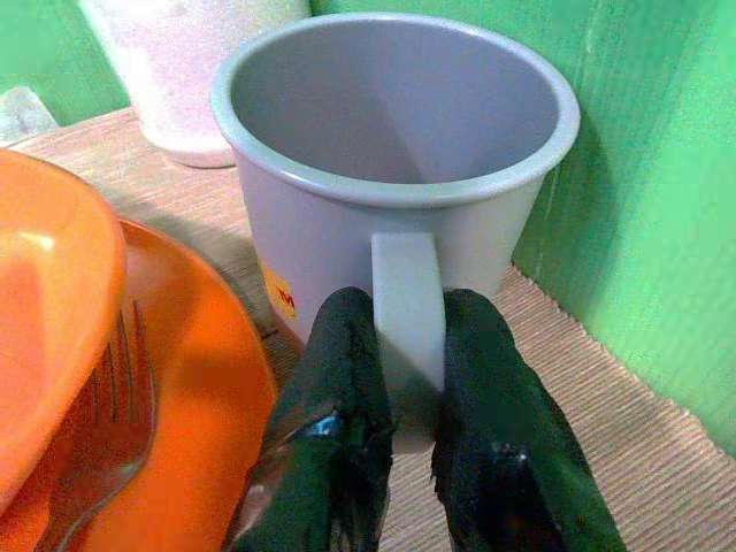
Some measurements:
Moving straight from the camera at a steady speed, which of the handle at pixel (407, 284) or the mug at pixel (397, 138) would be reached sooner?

the handle

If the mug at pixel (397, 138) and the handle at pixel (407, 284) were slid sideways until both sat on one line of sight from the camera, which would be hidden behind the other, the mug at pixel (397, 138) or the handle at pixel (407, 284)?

the mug

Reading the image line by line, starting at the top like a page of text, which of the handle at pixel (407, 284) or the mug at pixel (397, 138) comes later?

the handle

